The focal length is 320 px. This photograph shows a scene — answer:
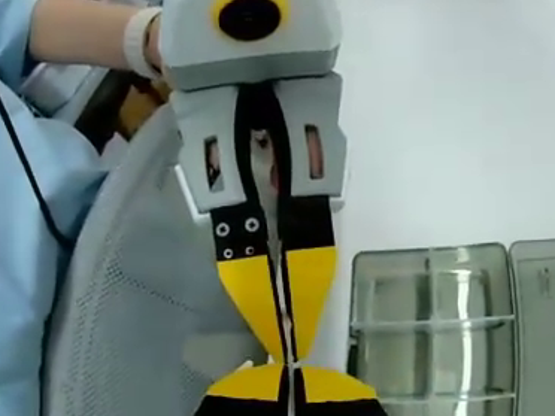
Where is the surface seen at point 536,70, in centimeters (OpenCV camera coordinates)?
(32.8, -18.4, 27.5)

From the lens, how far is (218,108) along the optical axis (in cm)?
13.7

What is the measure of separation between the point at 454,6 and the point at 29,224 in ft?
2.060

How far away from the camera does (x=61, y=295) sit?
0.631 feet

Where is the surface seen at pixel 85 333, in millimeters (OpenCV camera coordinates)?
(-149, 94, 196)

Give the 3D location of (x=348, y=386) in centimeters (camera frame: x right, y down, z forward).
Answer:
(2.1, 5.4, 8.3)

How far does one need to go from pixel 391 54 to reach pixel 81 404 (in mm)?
521

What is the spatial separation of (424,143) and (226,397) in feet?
0.978

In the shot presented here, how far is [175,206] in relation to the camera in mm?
275

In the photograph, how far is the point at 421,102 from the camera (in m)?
0.322

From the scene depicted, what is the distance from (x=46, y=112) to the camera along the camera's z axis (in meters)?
1.175

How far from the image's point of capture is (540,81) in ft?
0.872

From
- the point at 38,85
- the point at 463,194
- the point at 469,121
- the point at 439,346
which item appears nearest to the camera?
the point at 439,346

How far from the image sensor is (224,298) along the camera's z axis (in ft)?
0.957

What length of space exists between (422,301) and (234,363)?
0.611 ft

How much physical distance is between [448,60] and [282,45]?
1.119ft

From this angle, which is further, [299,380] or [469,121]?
[469,121]

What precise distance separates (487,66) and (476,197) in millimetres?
205

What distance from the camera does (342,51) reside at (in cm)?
42.6

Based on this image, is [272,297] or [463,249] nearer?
[272,297]

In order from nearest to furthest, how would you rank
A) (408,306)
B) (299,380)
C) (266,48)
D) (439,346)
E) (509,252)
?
1. (299,380)
2. (266,48)
3. (509,252)
4. (439,346)
5. (408,306)

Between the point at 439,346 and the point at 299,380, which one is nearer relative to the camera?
the point at 299,380

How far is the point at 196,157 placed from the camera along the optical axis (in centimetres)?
13.3
